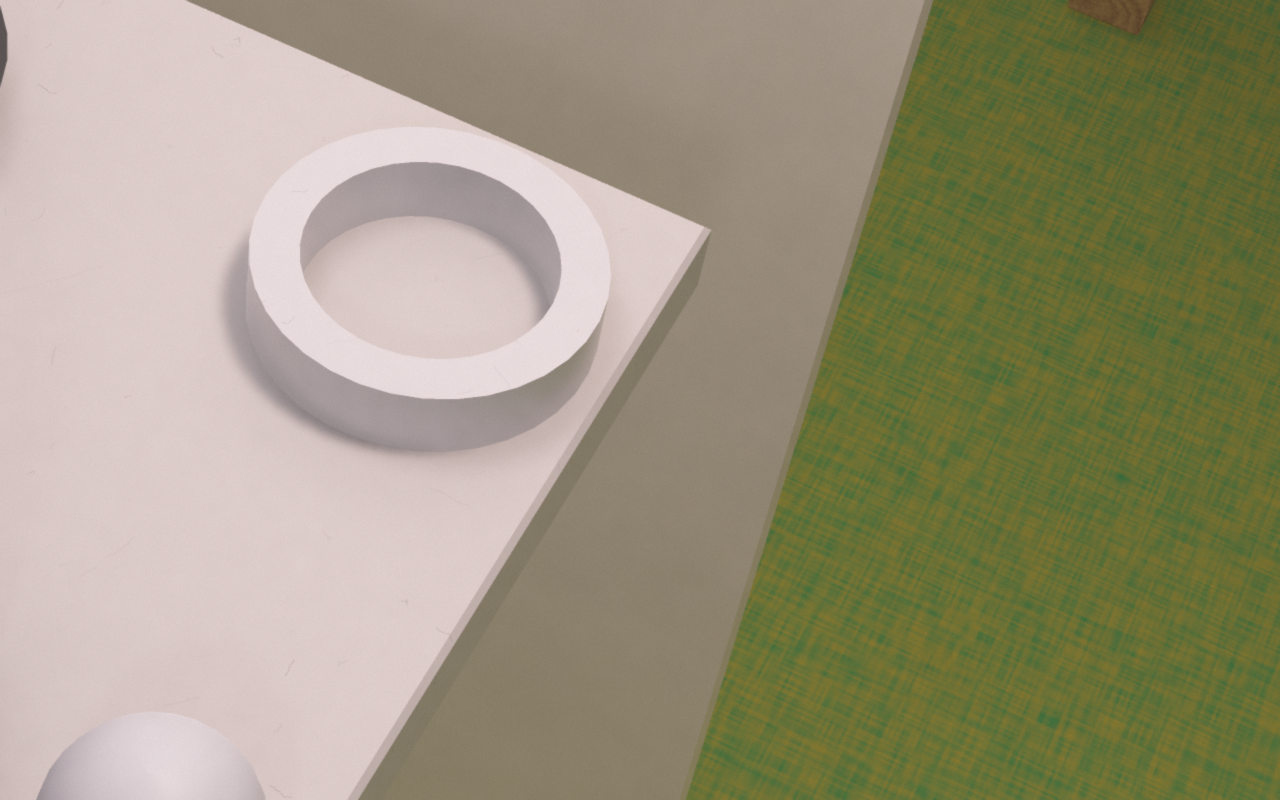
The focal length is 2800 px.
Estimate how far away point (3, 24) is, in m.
0.84
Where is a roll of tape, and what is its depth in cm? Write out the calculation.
Location: (411, 385)
Opposite edges: (248, 259), (603, 318)
Apparent size = √((603 − 248)² + (318 − 259)²) = 360 px
True size ≈ 10.3 cm
Distance = focal length × true size ÷ apparent size = 2800 × 10.3 ÷ 360 = 80.1 cm
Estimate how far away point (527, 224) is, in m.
0.84
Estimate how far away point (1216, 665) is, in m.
1.84
